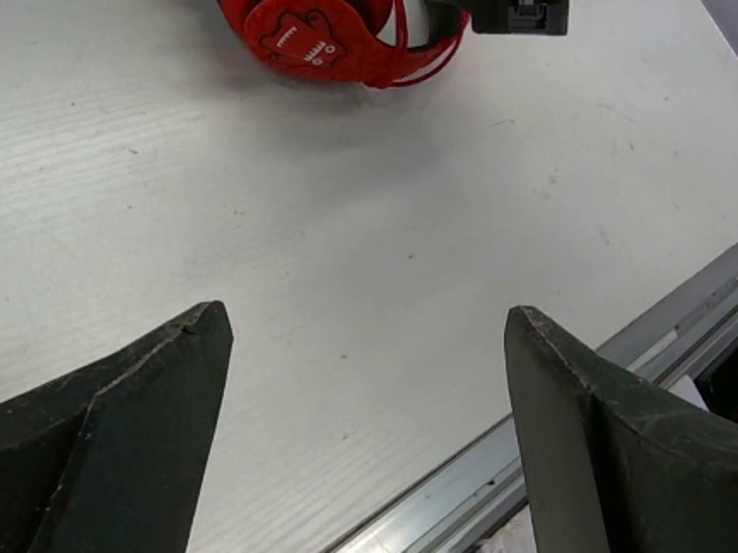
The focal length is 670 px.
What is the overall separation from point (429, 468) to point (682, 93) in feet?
1.355

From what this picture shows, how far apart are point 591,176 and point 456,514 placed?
10.01 inches

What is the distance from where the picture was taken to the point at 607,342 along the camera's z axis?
419 millimetres

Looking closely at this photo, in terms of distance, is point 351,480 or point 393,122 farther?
point 393,122

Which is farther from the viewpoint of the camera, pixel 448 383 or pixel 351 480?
pixel 448 383

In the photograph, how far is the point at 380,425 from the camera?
1.070 ft

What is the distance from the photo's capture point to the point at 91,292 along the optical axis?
28.5 cm

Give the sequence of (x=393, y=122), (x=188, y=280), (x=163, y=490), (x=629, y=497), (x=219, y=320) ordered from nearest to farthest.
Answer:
(x=629, y=497) < (x=163, y=490) < (x=219, y=320) < (x=188, y=280) < (x=393, y=122)

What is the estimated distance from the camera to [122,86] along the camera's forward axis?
1.056 feet

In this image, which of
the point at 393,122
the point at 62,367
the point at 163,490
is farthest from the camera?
the point at 393,122

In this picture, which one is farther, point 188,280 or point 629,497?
point 188,280

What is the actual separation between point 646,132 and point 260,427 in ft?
1.260

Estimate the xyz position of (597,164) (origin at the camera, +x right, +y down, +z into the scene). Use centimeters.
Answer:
(16.3, -8.0, 47.0)

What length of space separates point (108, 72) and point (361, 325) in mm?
174

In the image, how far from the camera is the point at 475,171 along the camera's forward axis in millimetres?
412

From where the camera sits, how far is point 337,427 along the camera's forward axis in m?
0.316

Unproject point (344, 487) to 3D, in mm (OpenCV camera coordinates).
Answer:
(-11, 95, 309)

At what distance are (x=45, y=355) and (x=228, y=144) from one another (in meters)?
0.133

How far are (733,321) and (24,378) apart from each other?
454mm

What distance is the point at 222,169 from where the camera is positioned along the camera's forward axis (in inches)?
13.10

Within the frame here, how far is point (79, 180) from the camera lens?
0.979 ft

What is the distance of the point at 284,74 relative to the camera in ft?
1.211

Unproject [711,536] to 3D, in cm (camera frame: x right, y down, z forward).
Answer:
(2.8, 2.1, 5.5)
